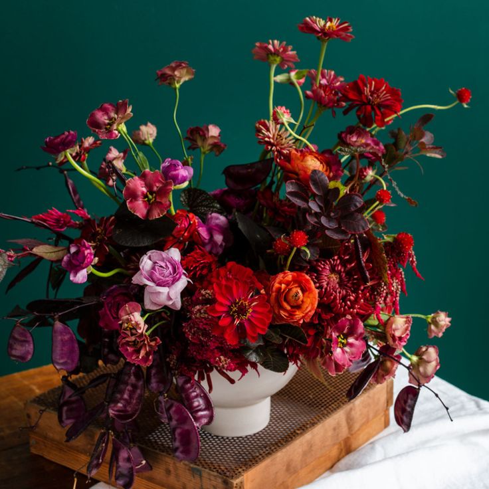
Query: How long is the wooden crate at its longest point?
Result: 1.6 ft
Query: Do you know how wide the red zinnia at pixel (239,304) is?
Result: 0.3 ft
Query: Does a 0.064 ft opening suffice to grasp the purple seed pod at pixel (183,431) across its width? True or false?
Result: False
Query: Measure the straight-line distance from the purple seed pod at pixel (183,431) to the red zinnia at pixel (239,304).
Result: 0.6 ft
